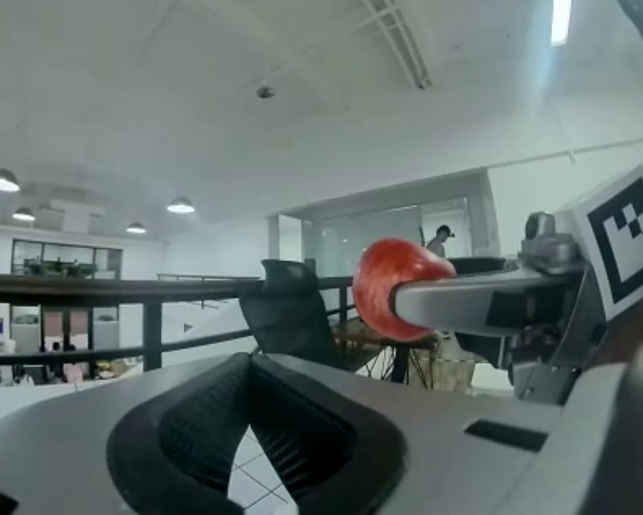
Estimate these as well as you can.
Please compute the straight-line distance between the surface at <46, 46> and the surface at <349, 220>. 5.57 metres
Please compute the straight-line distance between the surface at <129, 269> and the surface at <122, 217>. 1.36 metres
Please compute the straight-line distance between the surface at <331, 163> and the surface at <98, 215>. 5.06 metres
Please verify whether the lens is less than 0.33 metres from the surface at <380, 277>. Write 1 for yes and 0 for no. 1
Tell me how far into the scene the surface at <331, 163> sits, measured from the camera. 3.52 metres
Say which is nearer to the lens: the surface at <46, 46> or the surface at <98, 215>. The surface at <46, 46>
